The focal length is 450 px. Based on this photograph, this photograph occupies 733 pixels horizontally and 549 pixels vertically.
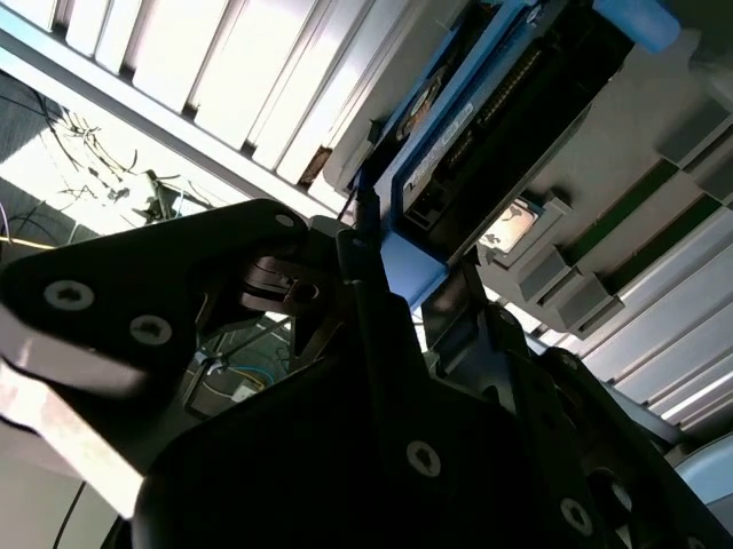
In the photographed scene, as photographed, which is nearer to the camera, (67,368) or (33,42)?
(67,368)

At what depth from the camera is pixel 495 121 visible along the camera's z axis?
0.109 metres

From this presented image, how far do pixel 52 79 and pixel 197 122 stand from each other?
86 millimetres

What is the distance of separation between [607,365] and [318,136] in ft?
0.888

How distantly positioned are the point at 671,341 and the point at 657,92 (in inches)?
7.27

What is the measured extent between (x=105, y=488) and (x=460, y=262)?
102 millimetres

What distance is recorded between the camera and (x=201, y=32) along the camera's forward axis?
245mm

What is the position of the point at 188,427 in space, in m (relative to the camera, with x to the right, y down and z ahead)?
(-0.026, 0.023, 0.066)

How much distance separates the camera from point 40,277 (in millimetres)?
66

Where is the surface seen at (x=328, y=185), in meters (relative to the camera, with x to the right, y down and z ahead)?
(-0.023, -0.054, 0.285)

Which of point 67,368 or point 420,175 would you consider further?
point 420,175

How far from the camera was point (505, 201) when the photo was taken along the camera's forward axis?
118mm

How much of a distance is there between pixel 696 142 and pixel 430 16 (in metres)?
0.151

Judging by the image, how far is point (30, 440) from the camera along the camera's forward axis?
0.230 ft

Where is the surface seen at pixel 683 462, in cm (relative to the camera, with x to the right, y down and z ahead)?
(24.9, 14.9, 35.1)

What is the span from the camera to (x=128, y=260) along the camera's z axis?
77 mm

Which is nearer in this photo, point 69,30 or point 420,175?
point 420,175

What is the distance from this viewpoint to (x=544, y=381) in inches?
3.82

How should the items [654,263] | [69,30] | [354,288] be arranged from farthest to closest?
[654,263], [69,30], [354,288]

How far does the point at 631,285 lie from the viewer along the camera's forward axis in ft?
0.970

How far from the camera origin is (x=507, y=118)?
0.108m

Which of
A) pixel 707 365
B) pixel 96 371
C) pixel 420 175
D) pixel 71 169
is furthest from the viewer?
pixel 71 169

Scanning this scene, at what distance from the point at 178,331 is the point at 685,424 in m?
0.436
